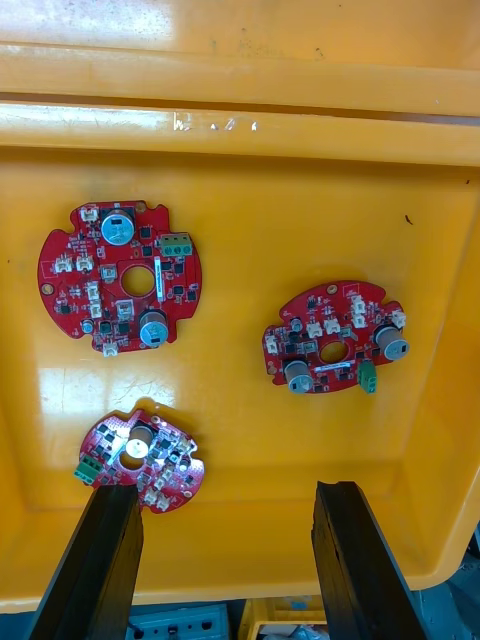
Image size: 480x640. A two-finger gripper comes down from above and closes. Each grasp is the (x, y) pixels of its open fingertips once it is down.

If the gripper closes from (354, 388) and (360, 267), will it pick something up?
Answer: Yes

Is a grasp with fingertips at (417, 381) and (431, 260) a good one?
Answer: No

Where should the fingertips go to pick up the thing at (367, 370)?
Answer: [[351, 389], [358, 267]]

